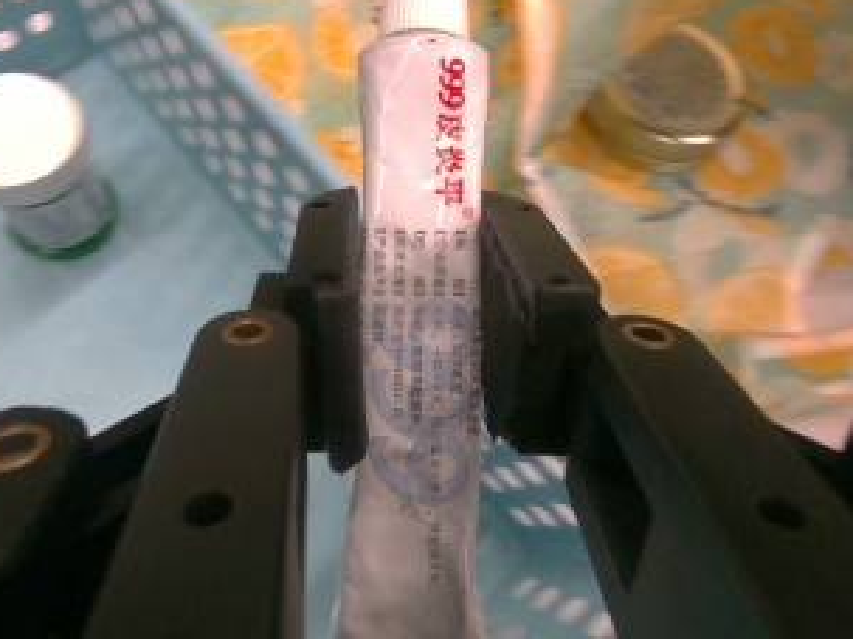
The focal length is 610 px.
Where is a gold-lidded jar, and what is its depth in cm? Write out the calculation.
Pixel: (665, 108)
Opposite edges: (612, 154), (731, 55)
Size in pixels = √((731 - 612)² + (154 - 55)²) = 155 px
Real size ≈ 6.9 cm
Distance = focal length · real size / size in pixels = 610 · 6.9 / 155 = 27.2 cm
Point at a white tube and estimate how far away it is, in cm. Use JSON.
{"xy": [409, 598], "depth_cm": 10.0}
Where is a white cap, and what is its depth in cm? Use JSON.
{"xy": [429, 12], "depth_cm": 9.2}
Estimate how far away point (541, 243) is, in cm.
9.3
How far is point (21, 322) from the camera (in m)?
0.217
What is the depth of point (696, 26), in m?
0.301
